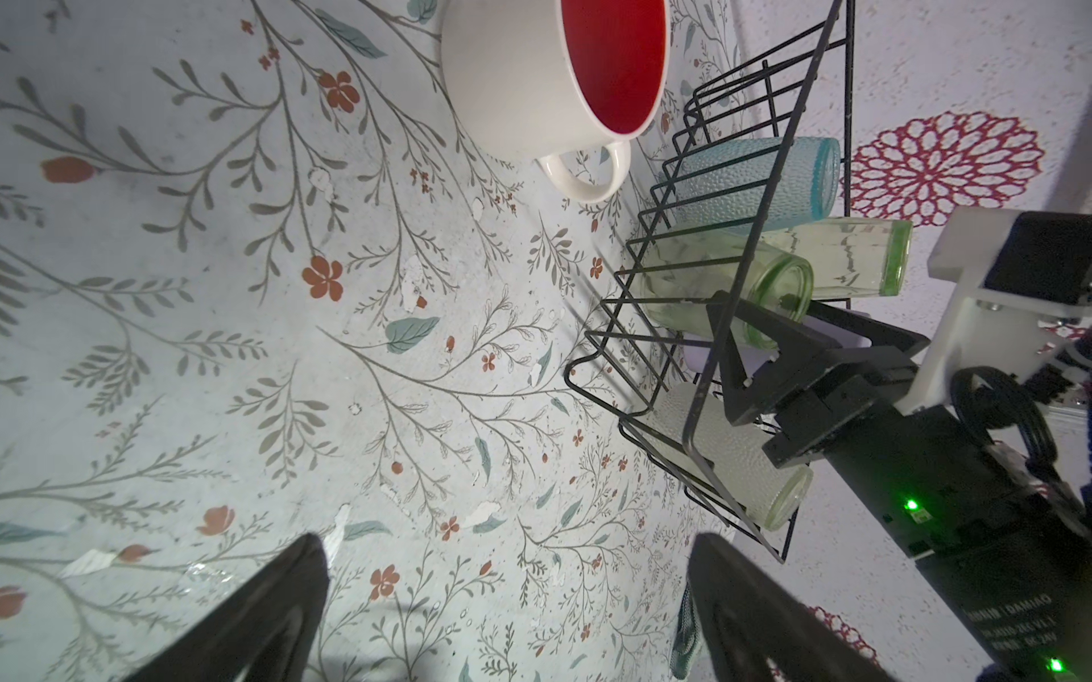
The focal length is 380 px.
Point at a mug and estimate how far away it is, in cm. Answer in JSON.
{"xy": [555, 69], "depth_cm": 14.7}
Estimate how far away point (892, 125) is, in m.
0.454
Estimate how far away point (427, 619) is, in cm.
24.7
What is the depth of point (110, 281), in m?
0.128
